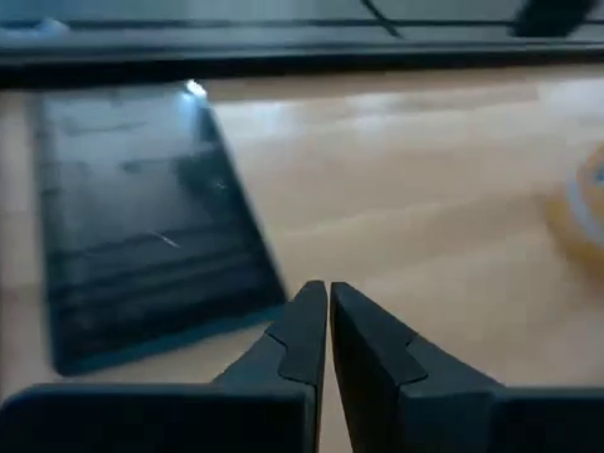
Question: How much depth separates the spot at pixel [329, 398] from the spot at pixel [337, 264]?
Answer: 5.1 cm

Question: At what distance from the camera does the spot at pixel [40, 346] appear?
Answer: 18.7 cm

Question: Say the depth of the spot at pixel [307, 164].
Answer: 30.4 cm

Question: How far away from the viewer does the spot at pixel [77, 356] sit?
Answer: 18.7 cm

